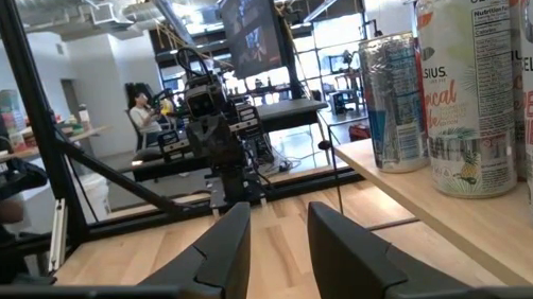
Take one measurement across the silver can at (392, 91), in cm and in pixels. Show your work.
Actual size ≈ 13.4 cm
Edge pixels: (386, 36), (401, 172)
Size in pixels = √((401 - 386)² + (172 - 36)²) = 137 px
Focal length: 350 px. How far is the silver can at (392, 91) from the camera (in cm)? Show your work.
Distance = focal length · actual size / size in pixels = 350 · 13.4 / 137 = 34.2 cm
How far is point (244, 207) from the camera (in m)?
0.102
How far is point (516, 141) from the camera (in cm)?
24.7
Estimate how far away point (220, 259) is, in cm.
6.9
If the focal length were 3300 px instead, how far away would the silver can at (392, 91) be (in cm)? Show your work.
Distance = focal length · actual size / size in pixels = 3300 · 13.4 / 137 = 322.8 cm
